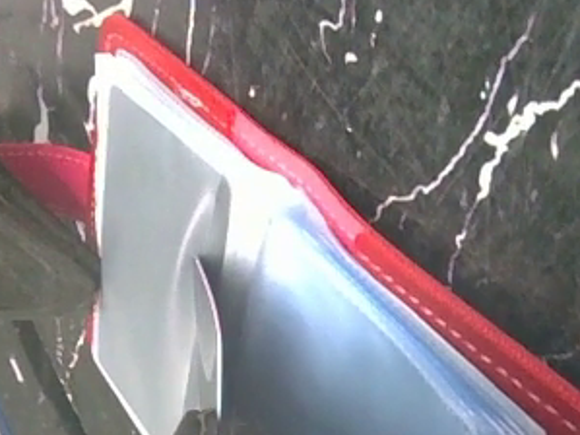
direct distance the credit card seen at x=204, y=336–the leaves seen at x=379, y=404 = 57 millimetres.
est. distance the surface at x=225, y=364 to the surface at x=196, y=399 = 18 millimetres.
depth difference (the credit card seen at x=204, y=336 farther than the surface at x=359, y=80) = 38 millimetres.
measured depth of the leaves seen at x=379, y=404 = 133 millimetres.
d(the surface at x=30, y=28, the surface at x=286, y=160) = 131 millimetres.
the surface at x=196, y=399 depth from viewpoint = 187 millimetres.
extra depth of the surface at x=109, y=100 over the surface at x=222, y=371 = 35 millimetres.
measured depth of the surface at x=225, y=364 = 174 millimetres.
